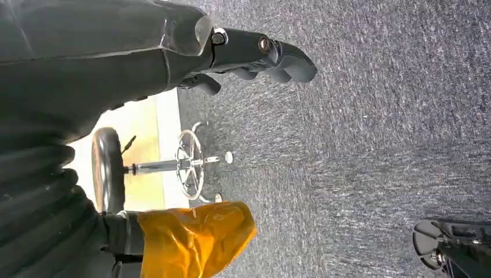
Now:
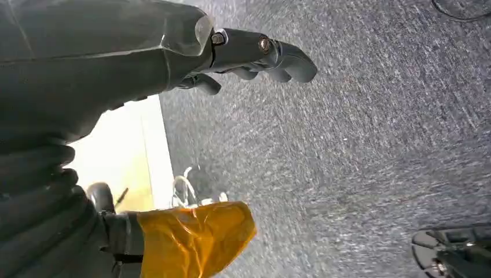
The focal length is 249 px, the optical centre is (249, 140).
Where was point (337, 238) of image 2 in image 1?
[338, 213]
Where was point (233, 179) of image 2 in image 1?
[240, 140]
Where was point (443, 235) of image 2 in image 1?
[449, 227]
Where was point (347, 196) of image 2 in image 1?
[356, 174]
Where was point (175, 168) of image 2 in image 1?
[183, 121]
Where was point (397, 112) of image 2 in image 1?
[430, 95]
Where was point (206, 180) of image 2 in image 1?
[213, 137]
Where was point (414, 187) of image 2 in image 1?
[429, 176]
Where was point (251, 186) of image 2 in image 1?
[258, 150]
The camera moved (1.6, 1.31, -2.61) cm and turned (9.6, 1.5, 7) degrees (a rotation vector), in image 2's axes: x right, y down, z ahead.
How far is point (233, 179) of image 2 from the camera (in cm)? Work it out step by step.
In image 1: (240, 140)
Lens distortion: small
With the camera's turn undone = (240, 140) rotated by (-9.6, -1.5, -7) degrees = (236, 184)
Disparity in y = 184 - 179 = 5 px, too small to triangulate
Depth by eye ~ 101.5 cm
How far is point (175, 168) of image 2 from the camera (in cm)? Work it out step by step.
In image 1: (183, 121)
Lens distortion: small
With the camera's turn undone = (183, 121) rotated by (-9.6, -1.5, -7) degrees = (176, 171)
Disparity in y = 171 - 168 = 3 px, too small to triangulate
Depth by eye ~ 141.1 cm
